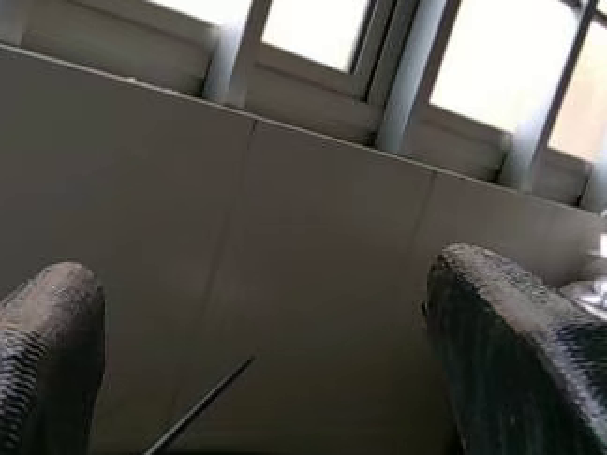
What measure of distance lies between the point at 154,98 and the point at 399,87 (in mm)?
319

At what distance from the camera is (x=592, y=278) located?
2.800 feet

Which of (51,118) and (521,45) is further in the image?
(521,45)

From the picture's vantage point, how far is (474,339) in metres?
0.093

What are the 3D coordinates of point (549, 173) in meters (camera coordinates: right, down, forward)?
(0.291, -0.065, 0.951)

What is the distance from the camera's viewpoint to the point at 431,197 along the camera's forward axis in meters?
0.681

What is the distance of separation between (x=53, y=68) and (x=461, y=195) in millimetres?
409

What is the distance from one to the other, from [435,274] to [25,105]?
0.365 metres

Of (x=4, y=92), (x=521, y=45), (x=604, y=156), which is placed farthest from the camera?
(x=604, y=156)

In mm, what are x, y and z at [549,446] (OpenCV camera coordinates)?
(22, 20, 72)

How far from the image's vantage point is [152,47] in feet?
1.829

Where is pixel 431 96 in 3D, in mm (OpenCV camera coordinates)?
(117, -122, 729)

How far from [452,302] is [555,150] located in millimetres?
892

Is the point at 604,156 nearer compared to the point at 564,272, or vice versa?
the point at 564,272

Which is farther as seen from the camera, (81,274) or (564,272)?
(564,272)

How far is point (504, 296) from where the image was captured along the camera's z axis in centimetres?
8.8

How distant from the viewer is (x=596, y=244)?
34.36 inches

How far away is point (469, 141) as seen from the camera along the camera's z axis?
2.759ft

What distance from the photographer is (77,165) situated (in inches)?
17.74

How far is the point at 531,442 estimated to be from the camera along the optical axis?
0.076 metres

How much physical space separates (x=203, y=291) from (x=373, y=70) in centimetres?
29.4

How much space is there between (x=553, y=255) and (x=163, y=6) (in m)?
0.501

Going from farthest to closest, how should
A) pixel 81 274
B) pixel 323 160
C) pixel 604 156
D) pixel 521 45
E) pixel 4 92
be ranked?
pixel 604 156, pixel 521 45, pixel 323 160, pixel 4 92, pixel 81 274
